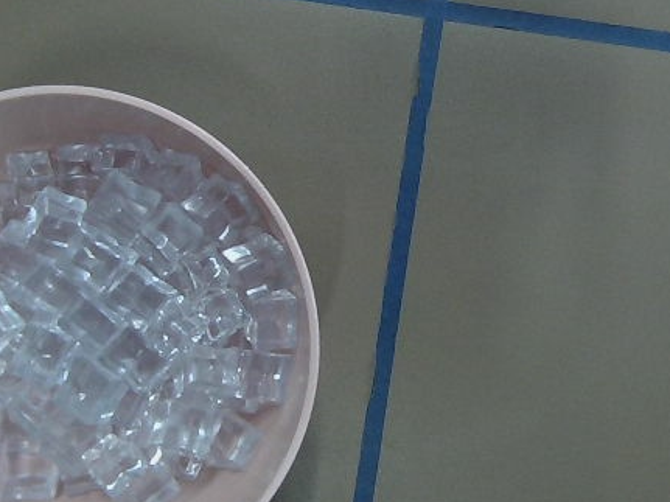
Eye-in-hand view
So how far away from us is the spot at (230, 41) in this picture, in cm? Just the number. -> 37.3
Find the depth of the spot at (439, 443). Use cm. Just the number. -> 37.3
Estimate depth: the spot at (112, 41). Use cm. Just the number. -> 37.7
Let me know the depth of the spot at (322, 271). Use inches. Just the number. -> 14.7
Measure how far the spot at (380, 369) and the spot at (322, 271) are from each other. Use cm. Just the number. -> 5.9
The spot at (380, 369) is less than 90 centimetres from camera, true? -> yep
